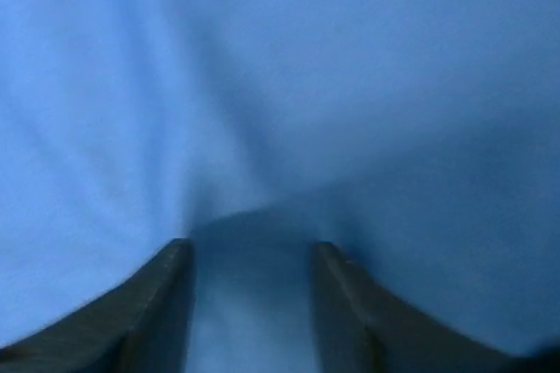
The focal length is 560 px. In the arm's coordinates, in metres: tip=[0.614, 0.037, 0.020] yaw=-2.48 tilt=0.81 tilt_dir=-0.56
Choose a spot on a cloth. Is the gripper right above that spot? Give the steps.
Cloth: pixel (414, 51)
Going straight down, the gripper lands at: (249, 238)
Gap right in the image ≈ 0.042 m
Gap up in the image ≈ 0.051 m
Image right, in the arm's axes = (cos(yaw), sin(yaw)) = (cos(-2.48), sin(-2.48)) = (-0.789, -0.614)
Image up, in the arm's axes = (-sin(yaw), cos(yaw)) = (0.614, -0.789)
Move = gap right * image right + gap up * image up = 0.042 * (-0.789, -0.614) + 0.051 * (0.614, -0.789) = (-0.002, -0.066) m
Target = tip + move = (0.614, 0.037) + (-0.002, -0.066) = (0.612, -0.029) m
Distance to move = sqrt((-0.002)^2 + (-0.066)^2) = 0.066 m
Lined up (within 0.02 m)? 0.066 >= 0.02, so no
